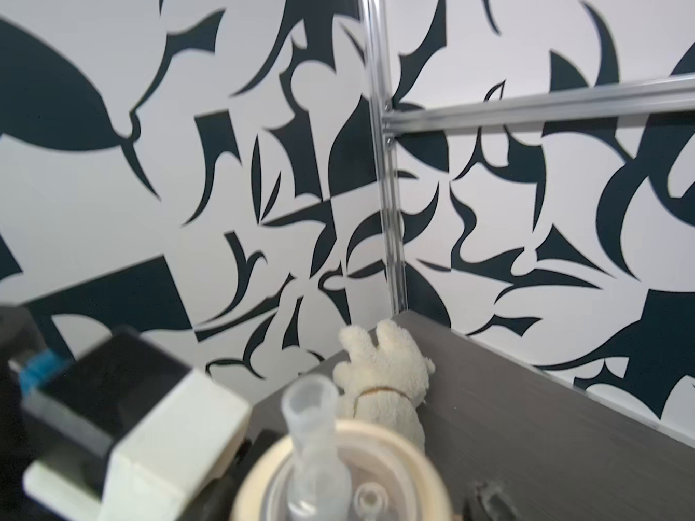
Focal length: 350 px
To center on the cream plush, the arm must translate right.
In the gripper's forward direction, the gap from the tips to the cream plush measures 35.3 centimeters.
